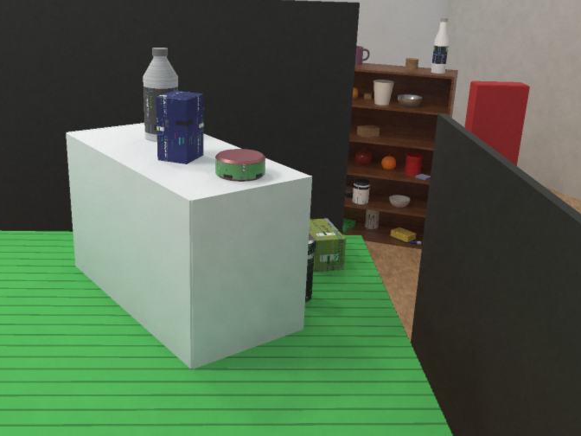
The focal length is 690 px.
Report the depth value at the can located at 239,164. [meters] About 1.1 m.
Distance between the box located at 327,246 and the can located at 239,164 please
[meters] About 0.4 m.
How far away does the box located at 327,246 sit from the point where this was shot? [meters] About 1.5 m.
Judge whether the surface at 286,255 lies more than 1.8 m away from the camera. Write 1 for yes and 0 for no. 0
